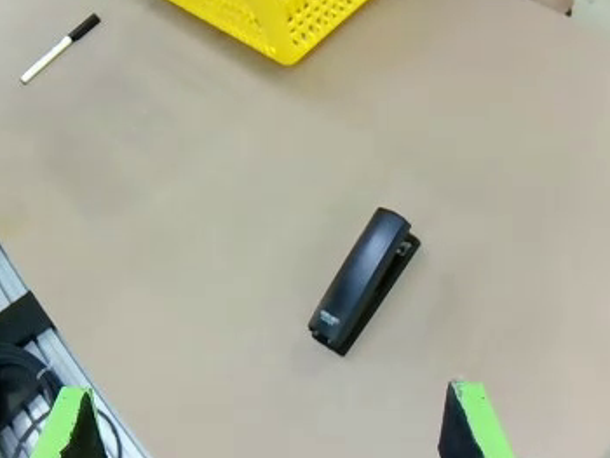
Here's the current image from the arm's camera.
At full length, the black stapler near 387,246 measures close to 4 inches.
